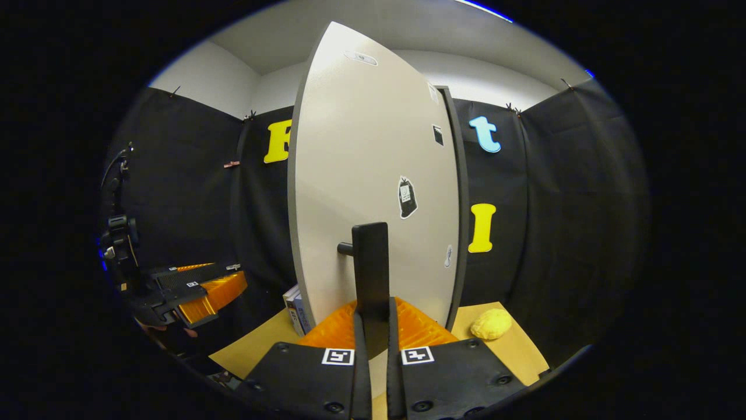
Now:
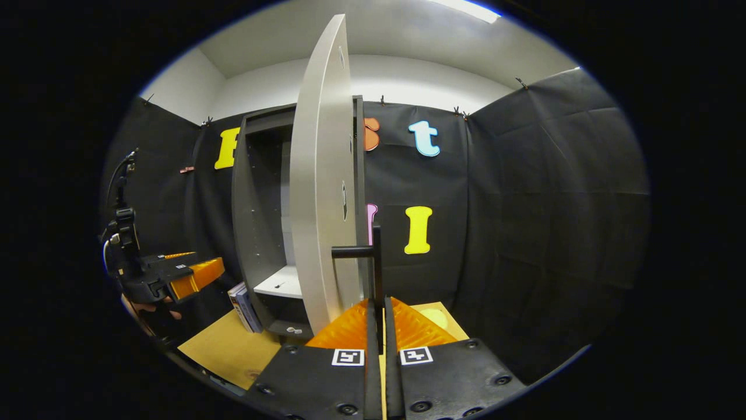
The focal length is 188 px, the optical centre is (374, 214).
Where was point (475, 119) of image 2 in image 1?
[529, 116]
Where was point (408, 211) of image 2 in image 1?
[473, 208]
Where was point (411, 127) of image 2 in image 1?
[472, 122]
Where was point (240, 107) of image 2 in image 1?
[284, 101]
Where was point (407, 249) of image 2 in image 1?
[470, 248]
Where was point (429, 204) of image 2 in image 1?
[492, 201]
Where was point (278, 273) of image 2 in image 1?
hidden
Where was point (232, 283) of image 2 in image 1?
[286, 286]
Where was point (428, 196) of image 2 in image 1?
[491, 193]
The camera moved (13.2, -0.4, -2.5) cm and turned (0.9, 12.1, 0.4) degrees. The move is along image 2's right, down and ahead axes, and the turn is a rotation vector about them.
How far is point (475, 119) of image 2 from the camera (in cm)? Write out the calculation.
Match in image 1: (529, 116)
Lens distortion: too large to triangulate
Estimated depth ≈ 80.9 cm
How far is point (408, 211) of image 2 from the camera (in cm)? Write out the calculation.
Match in image 1: (473, 208)
Lens distortion: too large to triangulate
Estimated depth ≈ 97.7 cm
